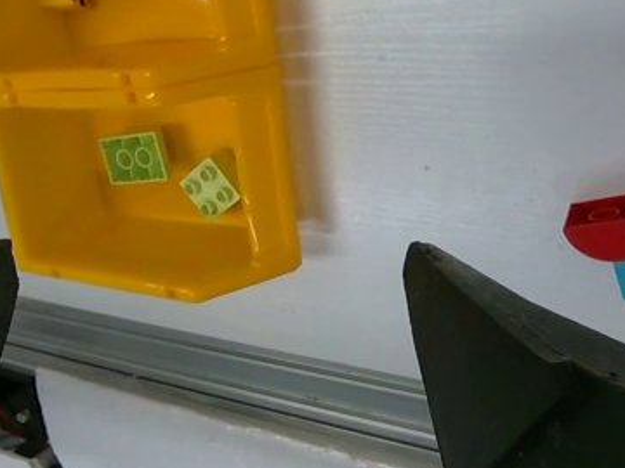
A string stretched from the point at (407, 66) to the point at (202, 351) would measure twenty-seven centimetres.
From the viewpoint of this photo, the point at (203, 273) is thirty-eight centimetres away.
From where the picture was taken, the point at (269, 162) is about thirty-seven centimetres away.
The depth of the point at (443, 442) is thirteen centimetres.
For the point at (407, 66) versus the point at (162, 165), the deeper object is the point at (162, 165).
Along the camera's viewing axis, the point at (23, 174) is forty-one centimetres out.
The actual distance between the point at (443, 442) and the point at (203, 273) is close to twenty-seven centimetres.
